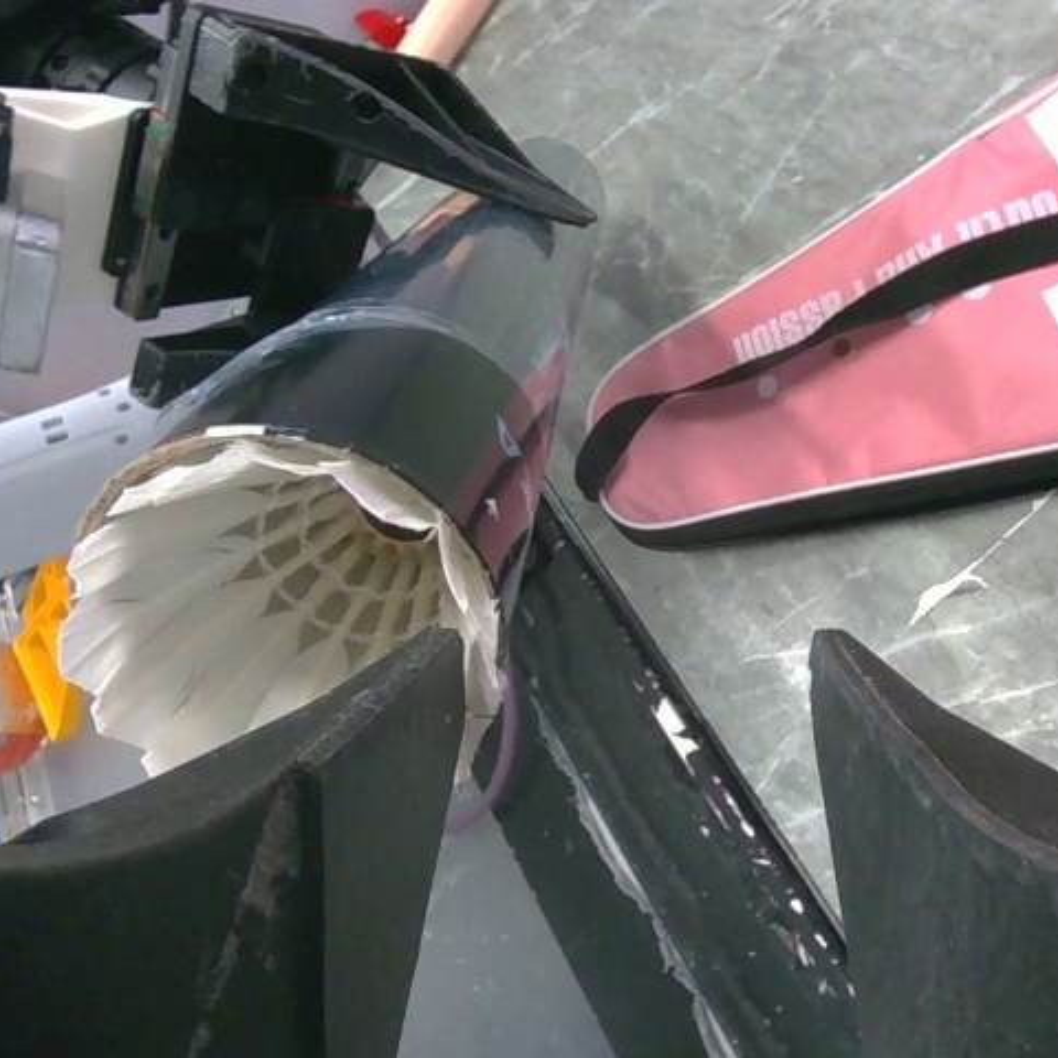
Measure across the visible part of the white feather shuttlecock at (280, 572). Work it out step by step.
Actual size ≈ 6.0 cm
Opposite edges: (63, 637), (452, 522)
Size in pixels = √((452 − 63)² + (637 − 522)²) = 406 px
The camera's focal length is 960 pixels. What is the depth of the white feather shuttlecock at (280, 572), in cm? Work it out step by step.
Depth = focal length × actual size / size in pixels = 960 × 6.0 / 406 = 14.2 cm
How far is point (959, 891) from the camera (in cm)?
7.1
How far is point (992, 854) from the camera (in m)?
0.06
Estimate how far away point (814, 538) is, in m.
0.43
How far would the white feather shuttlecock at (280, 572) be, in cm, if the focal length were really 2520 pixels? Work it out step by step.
Depth = focal length × actual size / size in pixels = 2520 × 6.0 / 406 = 37.2 cm
